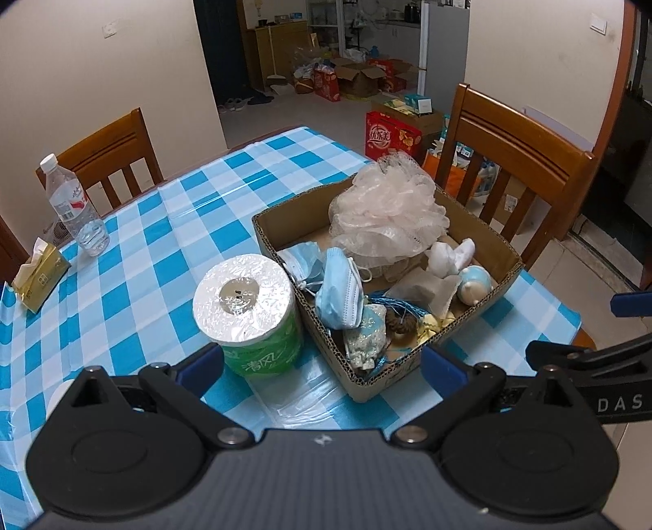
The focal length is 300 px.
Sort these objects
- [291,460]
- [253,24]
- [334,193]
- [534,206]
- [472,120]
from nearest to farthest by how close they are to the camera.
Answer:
[291,460]
[334,193]
[472,120]
[534,206]
[253,24]

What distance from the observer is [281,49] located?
295.4 centimetres

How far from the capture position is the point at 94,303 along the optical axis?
1.346ft

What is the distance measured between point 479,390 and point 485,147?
2.452 feet

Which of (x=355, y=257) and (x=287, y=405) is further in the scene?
(x=355, y=257)

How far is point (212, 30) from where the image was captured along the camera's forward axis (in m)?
2.64

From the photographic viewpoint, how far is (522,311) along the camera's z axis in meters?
0.35

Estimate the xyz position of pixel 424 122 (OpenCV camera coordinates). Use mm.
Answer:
(621, -933, 1620)

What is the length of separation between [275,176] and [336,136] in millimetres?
1942

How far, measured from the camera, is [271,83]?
3265 millimetres

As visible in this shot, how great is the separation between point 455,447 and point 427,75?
246.6cm

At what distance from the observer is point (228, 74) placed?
316.1 centimetres

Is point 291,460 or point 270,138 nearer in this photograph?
point 291,460

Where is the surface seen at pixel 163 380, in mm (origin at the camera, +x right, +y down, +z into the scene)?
(-50, 33, 81)

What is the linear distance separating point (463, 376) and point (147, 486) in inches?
4.02

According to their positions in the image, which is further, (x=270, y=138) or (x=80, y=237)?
(x=270, y=138)

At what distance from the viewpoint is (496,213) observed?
5.052 feet

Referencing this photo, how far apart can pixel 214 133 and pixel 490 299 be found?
222.2 cm

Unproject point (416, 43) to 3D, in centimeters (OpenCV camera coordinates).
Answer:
(132.2, -325.3, 321.9)

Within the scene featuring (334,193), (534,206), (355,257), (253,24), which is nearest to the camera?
(355,257)

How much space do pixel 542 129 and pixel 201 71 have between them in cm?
201.7

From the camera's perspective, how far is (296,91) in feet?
10.46

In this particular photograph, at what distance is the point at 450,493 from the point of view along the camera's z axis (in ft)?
0.13
